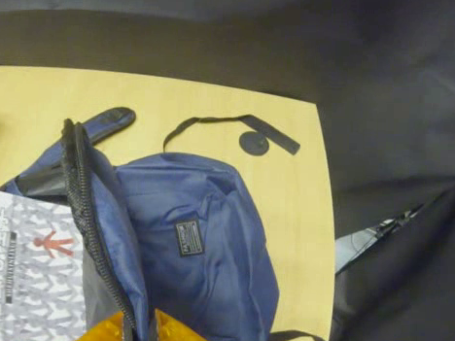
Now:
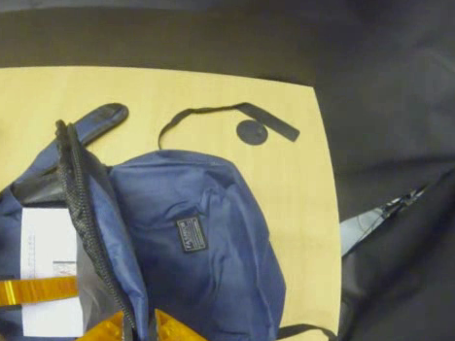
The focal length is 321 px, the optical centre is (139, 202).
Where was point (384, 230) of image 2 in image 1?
[376, 250]
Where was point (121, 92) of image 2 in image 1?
[129, 97]
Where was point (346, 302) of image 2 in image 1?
[336, 318]
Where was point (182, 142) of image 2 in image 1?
[186, 147]
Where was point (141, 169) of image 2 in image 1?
[144, 171]
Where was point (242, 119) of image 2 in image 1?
[245, 130]
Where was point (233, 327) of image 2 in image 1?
[225, 331]
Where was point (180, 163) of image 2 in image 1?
[183, 167]
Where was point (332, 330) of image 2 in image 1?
[322, 338]
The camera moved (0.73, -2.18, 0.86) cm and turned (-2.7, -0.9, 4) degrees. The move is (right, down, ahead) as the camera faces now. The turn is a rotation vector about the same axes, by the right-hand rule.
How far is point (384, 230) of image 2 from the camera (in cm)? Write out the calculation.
In image 1: (376, 250)
Lens distortion: too large to triangulate
Estimated depth: about 80.3 cm
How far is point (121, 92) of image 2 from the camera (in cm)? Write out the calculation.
In image 1: (129, 97)
Lens distortion: too large to triangulate
Estimated depth: about 59.6 cm
